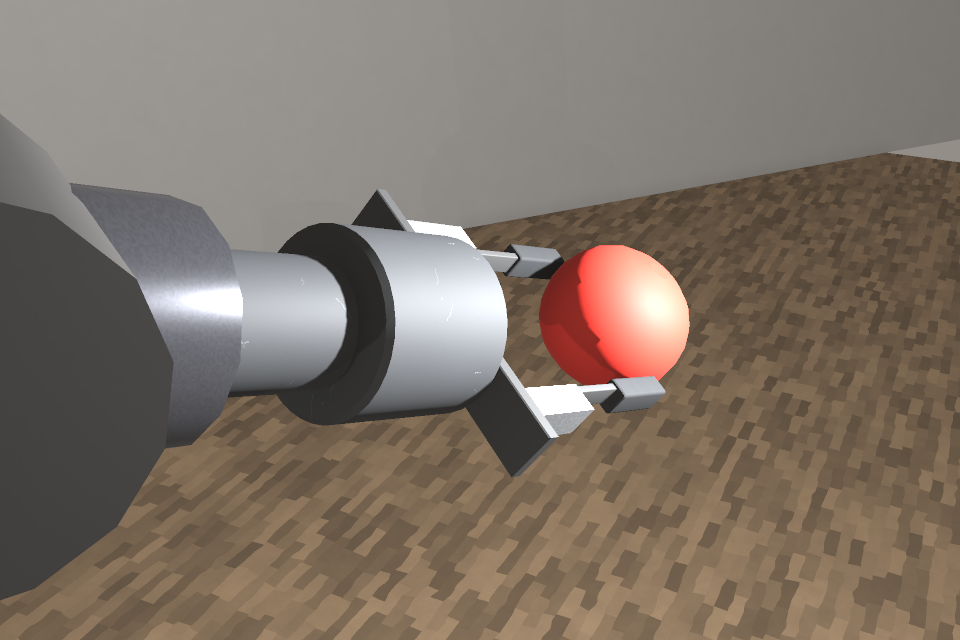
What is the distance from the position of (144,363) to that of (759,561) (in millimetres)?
1675

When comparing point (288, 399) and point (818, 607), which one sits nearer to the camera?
point (288, 399)

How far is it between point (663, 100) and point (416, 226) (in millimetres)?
3072

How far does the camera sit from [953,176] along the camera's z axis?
3698 mm

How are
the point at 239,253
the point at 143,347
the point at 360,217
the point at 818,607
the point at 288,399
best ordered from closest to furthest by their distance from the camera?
1. the point at 143,347
2. the point at 239,253
3. the point at 288,399
4. the point at 360,217
5. the point at 818,607

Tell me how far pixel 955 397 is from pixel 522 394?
216.8 cm

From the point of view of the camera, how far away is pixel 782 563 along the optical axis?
1.734 m

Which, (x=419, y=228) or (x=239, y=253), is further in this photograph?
(x=419, y=228)

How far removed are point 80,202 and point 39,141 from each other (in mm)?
2482

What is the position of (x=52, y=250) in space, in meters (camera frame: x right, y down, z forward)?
(-0.085, -0.014, 0.197)

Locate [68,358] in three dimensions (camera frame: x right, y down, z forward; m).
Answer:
(-0.086, 0.008, 0.207)

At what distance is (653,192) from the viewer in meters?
3.482

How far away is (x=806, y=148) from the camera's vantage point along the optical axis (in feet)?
12.296

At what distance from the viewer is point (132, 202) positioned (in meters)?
0.263

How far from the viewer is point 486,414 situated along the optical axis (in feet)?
1.229

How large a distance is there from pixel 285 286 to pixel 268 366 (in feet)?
0.082

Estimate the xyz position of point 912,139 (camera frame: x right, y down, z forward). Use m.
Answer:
(1.750, -0.730, 4.009)

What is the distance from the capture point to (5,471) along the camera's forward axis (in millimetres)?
210

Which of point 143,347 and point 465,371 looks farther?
point 465,371

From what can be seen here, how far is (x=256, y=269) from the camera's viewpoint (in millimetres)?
299

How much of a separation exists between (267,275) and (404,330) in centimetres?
4.9

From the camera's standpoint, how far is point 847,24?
11.788 ft

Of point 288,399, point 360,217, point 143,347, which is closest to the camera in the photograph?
point 143,347
